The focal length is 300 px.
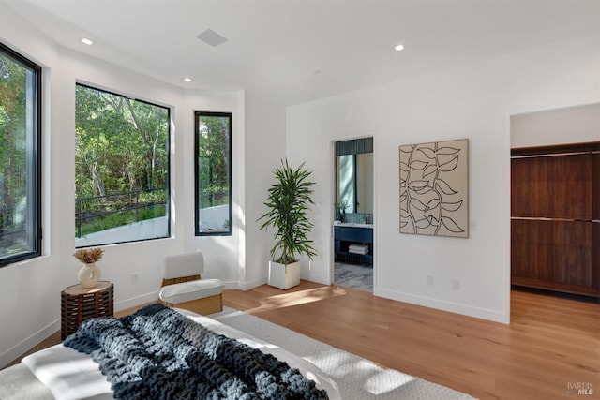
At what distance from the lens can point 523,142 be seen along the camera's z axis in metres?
4.18

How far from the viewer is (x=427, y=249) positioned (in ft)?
12.2

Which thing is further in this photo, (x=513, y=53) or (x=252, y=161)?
(x=252, y=161)

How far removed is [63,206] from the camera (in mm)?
3105

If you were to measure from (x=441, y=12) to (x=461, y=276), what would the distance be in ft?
9.06

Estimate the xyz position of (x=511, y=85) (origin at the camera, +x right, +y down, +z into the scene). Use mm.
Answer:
(2281, -1234, 3195)

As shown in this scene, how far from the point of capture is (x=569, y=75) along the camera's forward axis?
2.91 m

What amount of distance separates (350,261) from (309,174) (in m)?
2.33

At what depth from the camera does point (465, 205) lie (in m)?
3.43

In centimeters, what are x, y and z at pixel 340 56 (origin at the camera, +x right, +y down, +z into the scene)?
(45, -157, 324)

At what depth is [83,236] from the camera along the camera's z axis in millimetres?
3398

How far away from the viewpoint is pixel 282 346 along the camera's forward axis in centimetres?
273

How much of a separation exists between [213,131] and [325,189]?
6.33ft

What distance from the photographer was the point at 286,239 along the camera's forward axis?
4492mm

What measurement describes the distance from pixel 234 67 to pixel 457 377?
3.79 meters

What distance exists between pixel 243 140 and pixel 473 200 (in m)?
3.13

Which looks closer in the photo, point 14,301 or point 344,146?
point 14,301

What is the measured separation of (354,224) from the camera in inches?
238

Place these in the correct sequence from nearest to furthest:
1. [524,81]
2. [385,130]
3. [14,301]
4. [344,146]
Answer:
[14,301] → [524,81] → [385,130] → [344,146]

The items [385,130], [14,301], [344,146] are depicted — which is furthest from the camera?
[344,146]

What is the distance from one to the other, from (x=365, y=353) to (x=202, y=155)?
3348 mm

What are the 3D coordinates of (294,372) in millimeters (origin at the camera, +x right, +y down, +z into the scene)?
(-23, 779, 1338)

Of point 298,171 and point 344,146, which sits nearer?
point 298,171
